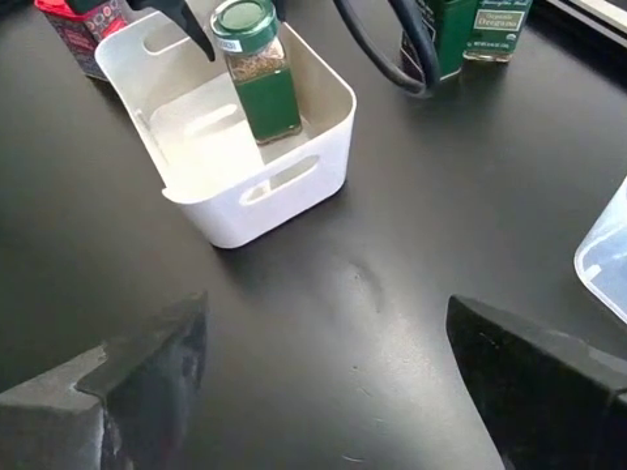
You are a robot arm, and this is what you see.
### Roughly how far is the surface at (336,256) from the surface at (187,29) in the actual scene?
Close to 0.190 meters.

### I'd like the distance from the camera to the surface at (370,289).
I'd say 0.298 meters.

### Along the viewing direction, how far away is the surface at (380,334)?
I'd say 0.282 meters.

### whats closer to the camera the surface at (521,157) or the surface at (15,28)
The surface at (521,157) is nearer.

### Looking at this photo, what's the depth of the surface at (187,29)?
About 0.283 meters from the camera.

